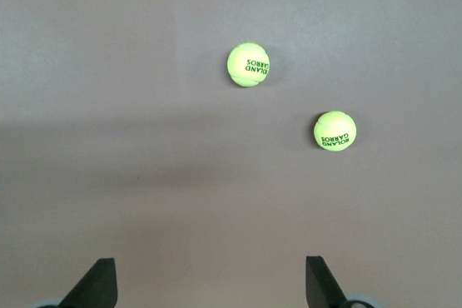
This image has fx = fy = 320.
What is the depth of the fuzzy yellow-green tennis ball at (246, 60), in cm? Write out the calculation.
Real span ≈ 6.4 cm
Edge pixels: (239, 46), (257, 83)
Span in the image = √((257 − 239)² + (83 − 46)²) = 41 px
Depth = focal length × real span ÷ span in the image = 320 × 6.4 ÷ 41 = 50.0 cm
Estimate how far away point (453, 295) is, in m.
0.66
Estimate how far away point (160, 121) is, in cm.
57.8
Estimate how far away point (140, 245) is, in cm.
63.4
